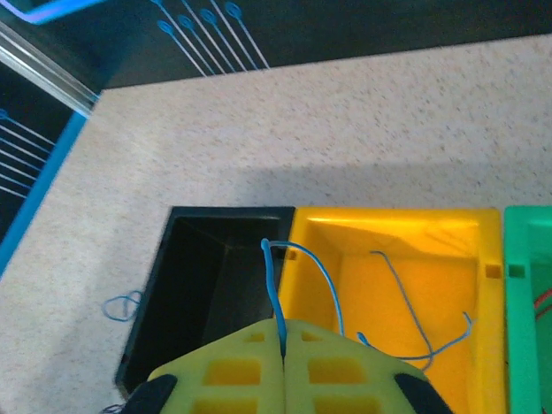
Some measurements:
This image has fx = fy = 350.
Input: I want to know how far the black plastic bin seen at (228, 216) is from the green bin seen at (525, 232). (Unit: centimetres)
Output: The actual distance between the black plastic bin seen at (228, 216) and the green bin seen at (525, 232) is close to 18.7 centimeters.
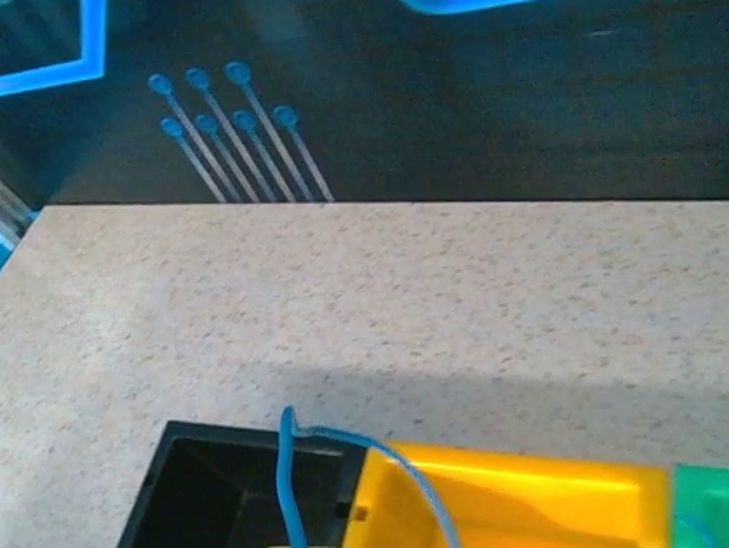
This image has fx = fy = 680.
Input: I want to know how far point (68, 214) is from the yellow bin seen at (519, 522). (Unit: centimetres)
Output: The actual distance between point (68, 214) and the yellow bin seen at (519, 522) is close to 56.0 centimeters.
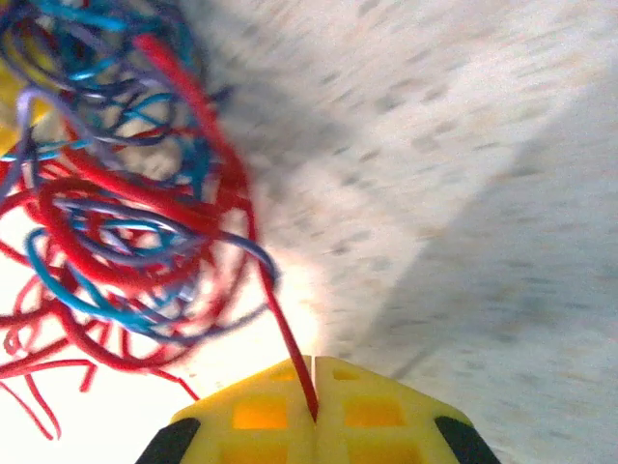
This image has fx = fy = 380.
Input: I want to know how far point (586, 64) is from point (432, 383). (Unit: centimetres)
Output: The actual distance between point (586, 64) and point (432, 383) is close to 7.4 centimeters.
